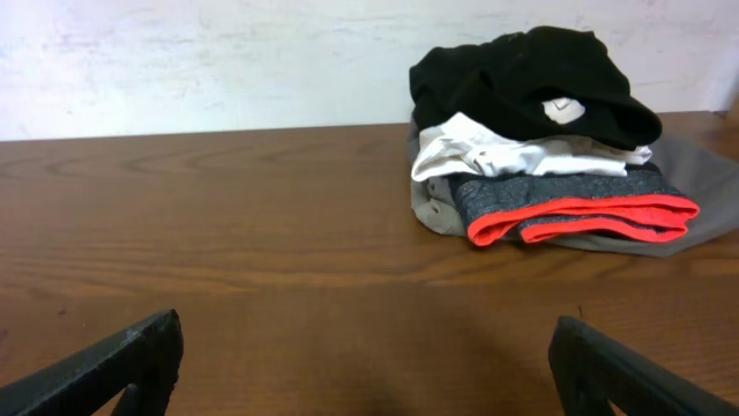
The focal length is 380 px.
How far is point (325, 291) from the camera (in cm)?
31.1
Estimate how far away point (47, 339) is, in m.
0.282
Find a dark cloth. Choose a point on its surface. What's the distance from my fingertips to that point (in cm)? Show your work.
Where the fingertips would meet: at (365, 344), depth ≈ 9.5 cm
Dark cloth: at (491, 80), depth ≈ 31.5 cm
Ahead = object depth - fingertip depth = 31.5 - 9.5 = 22.0 cm
Right of the fingertips ≈ 10.6 cm
Down from the fingertips ≈ -14.1 cm
Total distance = √(ahead² + right² + down²) = √(22.0² + 10.6² + (-14.1)²) = 28.2 cm
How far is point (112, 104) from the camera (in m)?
0.582
